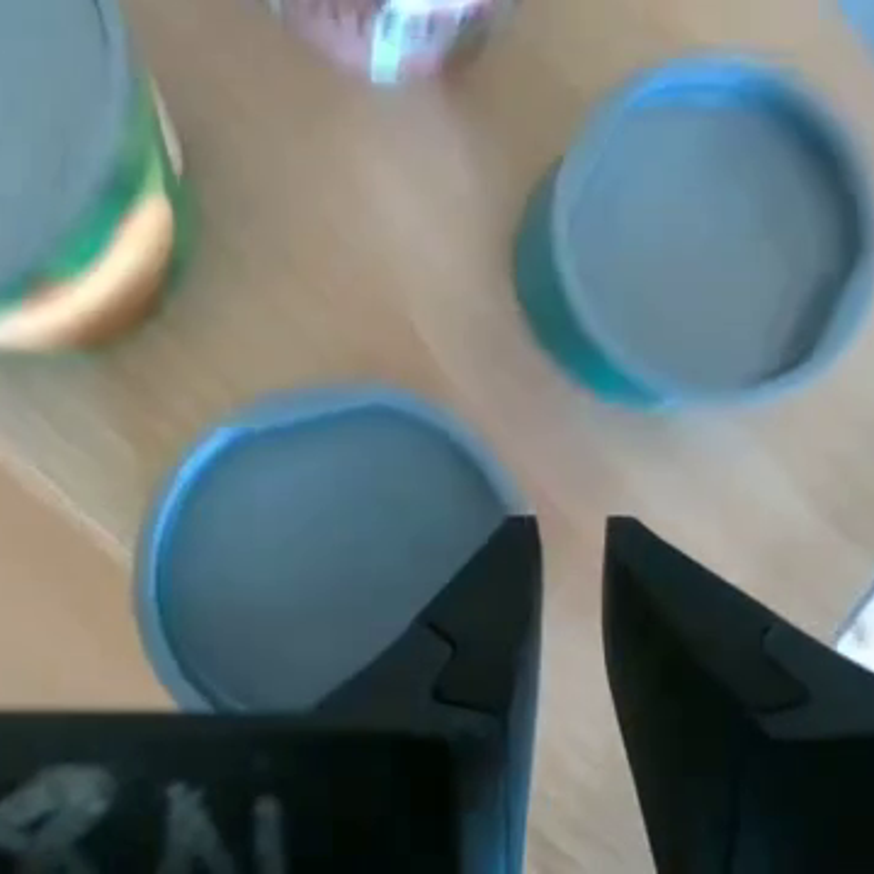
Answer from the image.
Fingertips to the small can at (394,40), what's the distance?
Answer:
4.2 inches
